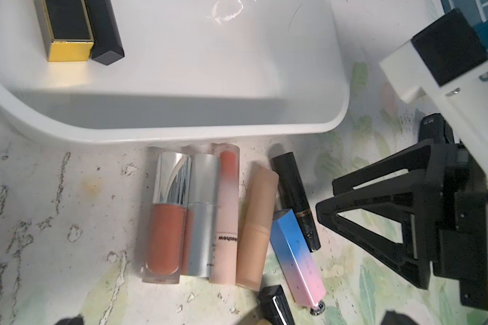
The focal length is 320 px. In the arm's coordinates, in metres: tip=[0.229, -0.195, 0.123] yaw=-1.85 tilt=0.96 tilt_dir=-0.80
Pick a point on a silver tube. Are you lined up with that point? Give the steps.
Silver tube: pixel (200, 226)
Where the gripper would land if lowered vertically: (116, 288)
Offset right in the image: about 0.043 m
Offset up in the image: about 0.033 m
Image right, in the arm's axes = (cos(yaw), sin(yaw)) = (cos(-1.85), sin(-1.85)) = (-0.276, -0.961)
Image up, in the arm's axes = (-sin(yaw), cos(yaw)) = (0.961, -0.276)
Move = offset right * image right + offset up * image up = 0.043 * (-0.276, -0.961) + 0.033 * (0.961, -0.276) = (0.020, -0.050) m
Goal = tip + move = (0.229, -0.195) + (0.020, -0.050) = (0.249, -0.245) m
Distance to move = sqrt(0.020^2 + (-0.050)^2) = 0.054 m
Lined up (within 0.02 m)? 0.054 >= 0.02, so no
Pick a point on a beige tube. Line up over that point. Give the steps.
Beige tube: pixel (257, 231)
Where the gripper would land if lowered vertically: (116, 288)
Offset right in the image: about 0.093 m
Offset up in the image: about 0.032 m
Image right, in the arm's axes = (cos(yaw), sin(yaw)) = (cos(-1.85), sin(-1.85)) = (-0.276, -0.961)
Image up, in the arm's axes = (-sin(yaw), cos(yaw)) = (0.961, -0.276)
Move = offset right * image right + offset up * image up = 0.093 * (-0.276, -0.961) + 0.032 * (0.961, -0.276) = (0.005, -0.098) m
Goal = tip + move = (0.229, -0.195) + (0.005, -0.098) = (0.234, -0.293) m
Distance to move = sqrt(0.005^2 + (-0.098)^2) = 0.098 m
Lined up before moving (within 0.02 m)? 0.098 >= 0.02, so no
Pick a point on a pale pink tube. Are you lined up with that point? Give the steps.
Pale pink tube: pixel (226, 212)
Where the gripper would land if lowered vertically: (116, 288)
Offset right in the image: about 0.065 m
Offset up in the image: about 0.043 m
Image right, in the arm's axes = (cos(yaw), sin(yaw)) = (cos(-1.85), sin(-1.85)) = (-0.276, -0.961)
Image up, in the arm's axes = (-sin(yaw), cos(yaw)) = (0.961, -0.276)
Move = offset right * image right + offset up * image up = 0.065 * (-0.276, -0.961) + 0.043 * (0.961, -0.276) = (0.023, -0.074) m
Goal = tip + move = (0.229, -0.195) + (0.023, -0.074) = (0.252, -0.269) m
Distance to move = sqrt(0.023^2 + (-0.074)^2) = 0.077 m
Lined up (within 0.02 m)? 0.077 >= 0.02, so no
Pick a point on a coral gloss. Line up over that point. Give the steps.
Coral gloss: pixel (165, 231)
Where the gripper would land if lowered vertically: (116, 288)
Offset right in the image: about 0.020 m
Offset up in the image: about 0.030 m
Image right, in the arm's axes = (cos(yaw), sin(yaw)) = (cos(-1.85), sin(-1.85)) = (-0.276, -0.961)
Image up, in the arm's axes = (-sin(yaw), cos(yaw)) = (0.961, -0.276)
Move = offset right * image right + offset up * image up = 0.020 * (-0.276, -0.961) + 0.030 * (0.961, -0.276) = (0.023, -0.028) m
Goal = tip + move = (0.229, -0.195) + (0.023, -0.028) = (0.252, -0.223) m
Distance to move = sqrt(0.023^2 + (-0.028)^2) = 0.036 m
Lined up before moving (within 0.02 m)? 0.036 >= 0.02, so no
